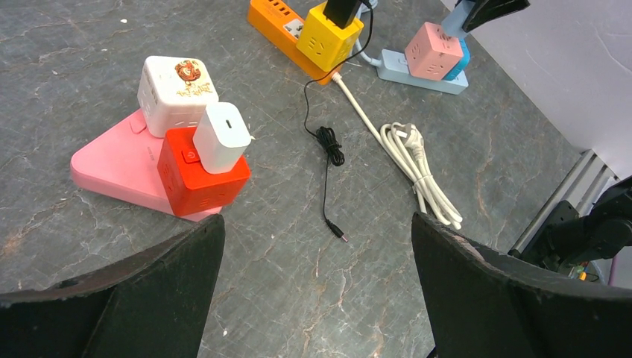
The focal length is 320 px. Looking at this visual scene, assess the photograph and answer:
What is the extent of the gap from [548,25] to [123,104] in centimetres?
75.9

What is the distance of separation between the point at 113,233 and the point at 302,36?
0.33 metres

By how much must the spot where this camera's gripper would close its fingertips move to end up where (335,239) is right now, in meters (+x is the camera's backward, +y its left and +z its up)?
(-0.236, -0.019, -0.053)

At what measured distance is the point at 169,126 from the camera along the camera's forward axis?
0.31m

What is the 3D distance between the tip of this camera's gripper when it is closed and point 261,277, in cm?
21.5

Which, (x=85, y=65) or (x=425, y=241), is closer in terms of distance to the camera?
(x=425, y=241)

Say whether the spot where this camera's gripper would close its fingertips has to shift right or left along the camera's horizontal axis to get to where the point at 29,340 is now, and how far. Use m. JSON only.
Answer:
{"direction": "left", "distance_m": 0.046}

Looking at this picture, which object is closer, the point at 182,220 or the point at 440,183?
the point at 182,220

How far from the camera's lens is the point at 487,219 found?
0.49 meters

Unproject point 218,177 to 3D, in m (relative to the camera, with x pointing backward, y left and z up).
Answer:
(-0.271, 0.086, 0.002)

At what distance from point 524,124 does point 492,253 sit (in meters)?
0.65

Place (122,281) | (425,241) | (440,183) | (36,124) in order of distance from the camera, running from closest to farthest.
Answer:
(122,281) → (425,241) → (36,124) → (440,183)

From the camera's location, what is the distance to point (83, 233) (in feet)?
0.98

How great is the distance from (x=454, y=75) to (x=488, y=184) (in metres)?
0.19

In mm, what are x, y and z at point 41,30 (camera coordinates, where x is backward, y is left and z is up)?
(-366, 321, 172)

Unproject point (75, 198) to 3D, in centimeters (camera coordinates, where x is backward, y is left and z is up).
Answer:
(-30.8, 23.7, -1.7)

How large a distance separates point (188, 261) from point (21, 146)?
1.070 feet

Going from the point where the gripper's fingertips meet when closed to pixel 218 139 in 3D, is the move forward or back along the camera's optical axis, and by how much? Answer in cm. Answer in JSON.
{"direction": "forward", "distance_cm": 9.0}

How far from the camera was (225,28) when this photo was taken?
0.46m

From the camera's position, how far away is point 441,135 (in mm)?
530

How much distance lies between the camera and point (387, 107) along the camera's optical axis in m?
0.51

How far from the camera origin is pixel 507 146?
0.58m

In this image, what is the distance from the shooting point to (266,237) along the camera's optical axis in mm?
357

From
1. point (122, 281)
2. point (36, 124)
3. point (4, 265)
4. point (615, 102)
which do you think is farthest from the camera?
point (615, 102)

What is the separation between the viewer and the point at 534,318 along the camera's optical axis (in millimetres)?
64

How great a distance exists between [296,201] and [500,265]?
1.028ft

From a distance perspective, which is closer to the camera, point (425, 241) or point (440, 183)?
point (425, 241)
